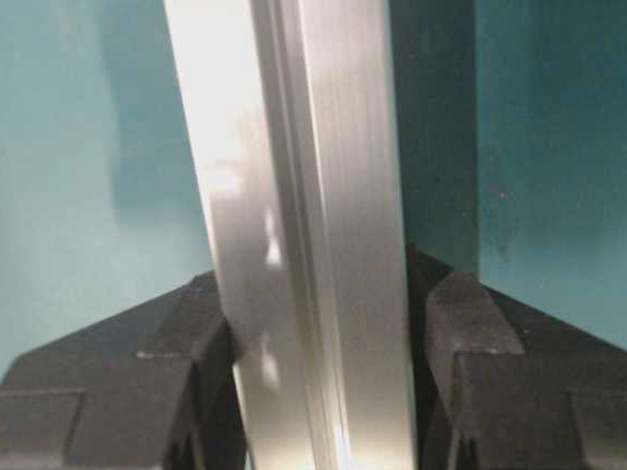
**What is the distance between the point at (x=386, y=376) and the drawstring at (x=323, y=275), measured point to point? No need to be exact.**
I'd need a view that shows the drawstring, and this one doesn't.

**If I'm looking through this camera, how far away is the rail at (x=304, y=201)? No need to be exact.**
11 centimeters

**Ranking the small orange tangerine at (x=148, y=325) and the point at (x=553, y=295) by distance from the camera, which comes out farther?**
The camera can't see the small orange tangerine from here.

